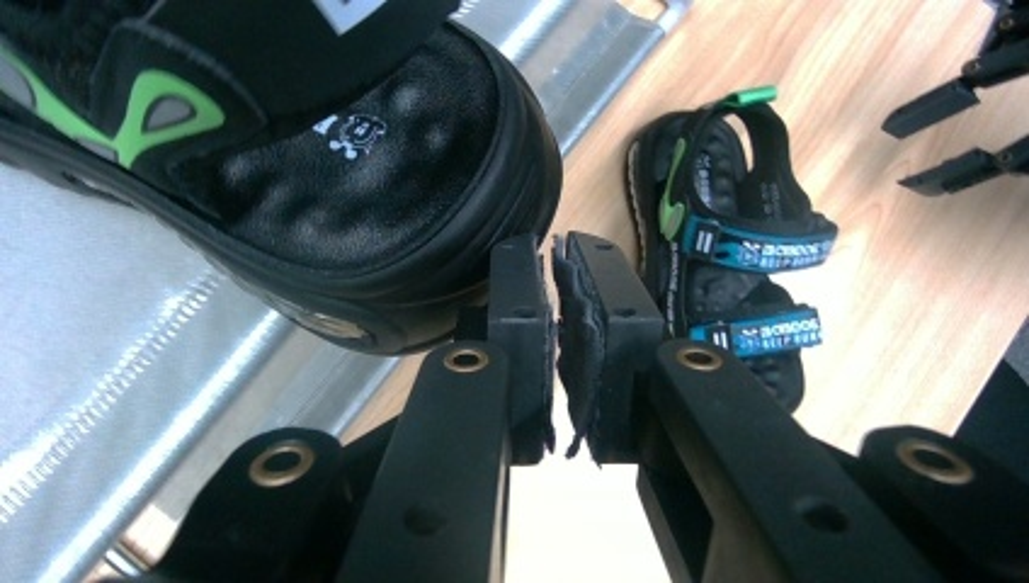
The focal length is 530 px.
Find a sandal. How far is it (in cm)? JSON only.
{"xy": [731, 227], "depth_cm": 24.8}
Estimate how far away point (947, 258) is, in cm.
34.4
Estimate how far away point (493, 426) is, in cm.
6.5
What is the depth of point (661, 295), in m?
0.295
